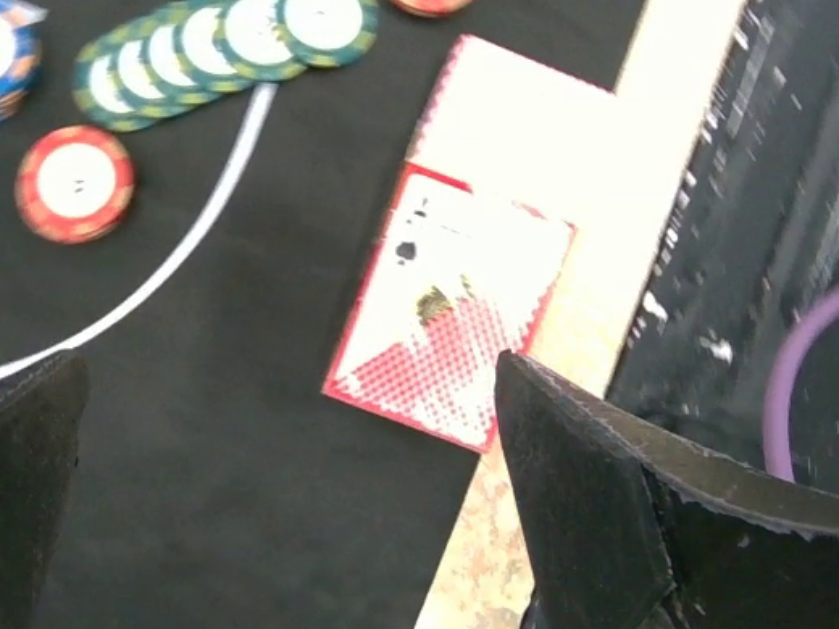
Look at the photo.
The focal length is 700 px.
Suppose a robot must pull the red chip @ (73, 189), not push it, so it ends up further off-centre in the image. Which side of the red chip @ (73, 189) should the gripper hold, right or left?
left

If the left and right halves of the photo were swapped, would the red chip @ (73, 189) end up in the right half?
yes

